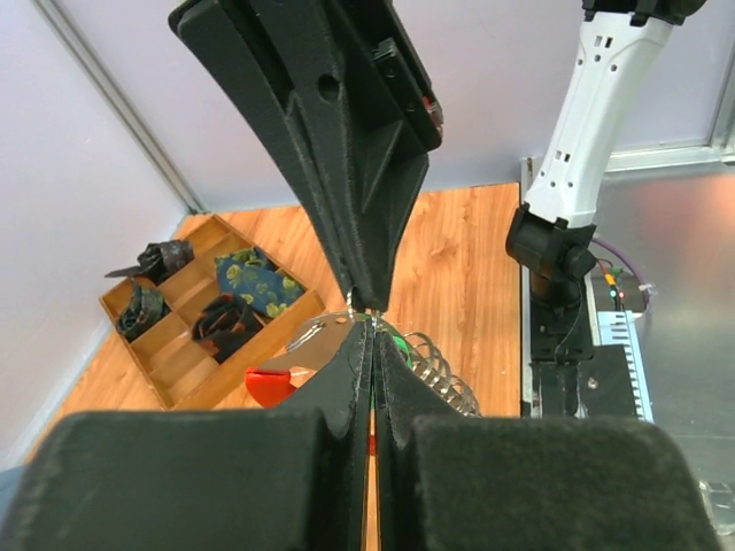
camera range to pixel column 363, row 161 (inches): 7
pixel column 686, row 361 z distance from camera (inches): 19
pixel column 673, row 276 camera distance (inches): 22
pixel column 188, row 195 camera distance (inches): 40
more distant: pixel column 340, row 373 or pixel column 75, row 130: pixel column 75, row 130
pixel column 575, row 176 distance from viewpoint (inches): 18
